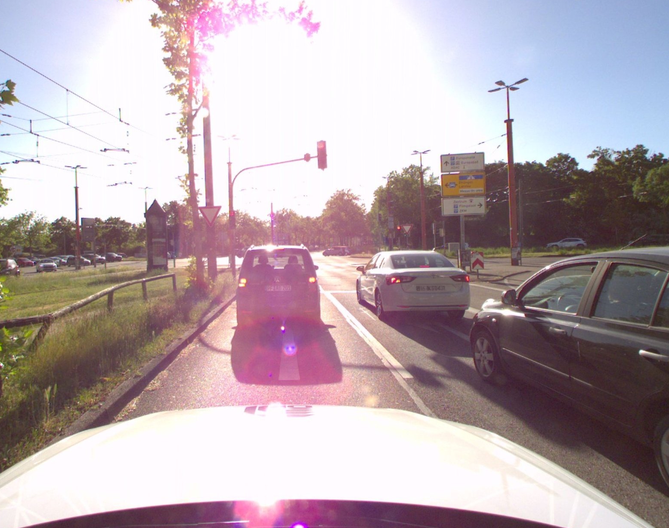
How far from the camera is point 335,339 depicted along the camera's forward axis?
23.8ft

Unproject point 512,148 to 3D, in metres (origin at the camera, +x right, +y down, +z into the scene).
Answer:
(12.05, -7.97, 30.95)

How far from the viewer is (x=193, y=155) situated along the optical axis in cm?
1196

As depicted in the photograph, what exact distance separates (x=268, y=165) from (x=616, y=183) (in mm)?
67557

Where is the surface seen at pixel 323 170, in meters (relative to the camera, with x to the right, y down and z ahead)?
(-0.58, -3.80, 17.19)

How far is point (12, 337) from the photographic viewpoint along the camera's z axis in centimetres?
344

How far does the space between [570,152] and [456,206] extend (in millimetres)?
58532

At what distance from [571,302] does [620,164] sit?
7562cm

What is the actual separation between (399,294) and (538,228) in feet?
228

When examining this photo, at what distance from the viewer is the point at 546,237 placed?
229 feet

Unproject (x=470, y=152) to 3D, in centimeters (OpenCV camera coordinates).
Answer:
(692, -579, 2310)

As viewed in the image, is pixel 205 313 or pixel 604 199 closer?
pixel 205 313

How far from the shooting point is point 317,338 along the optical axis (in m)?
7.32

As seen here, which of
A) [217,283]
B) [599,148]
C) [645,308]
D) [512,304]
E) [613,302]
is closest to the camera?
[645,308]

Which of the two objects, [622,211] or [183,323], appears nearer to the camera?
[183,323]

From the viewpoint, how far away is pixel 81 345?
479cm

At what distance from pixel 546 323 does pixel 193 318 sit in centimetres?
631

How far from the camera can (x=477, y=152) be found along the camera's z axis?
75.8 feet

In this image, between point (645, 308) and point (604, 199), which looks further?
point (604, 199)

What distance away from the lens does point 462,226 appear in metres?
71.0

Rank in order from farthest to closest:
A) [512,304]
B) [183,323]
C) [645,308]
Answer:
[183,323] > [512,304] > [645,308]

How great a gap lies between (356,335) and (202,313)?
3636mm

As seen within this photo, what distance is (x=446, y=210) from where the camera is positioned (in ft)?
76.6
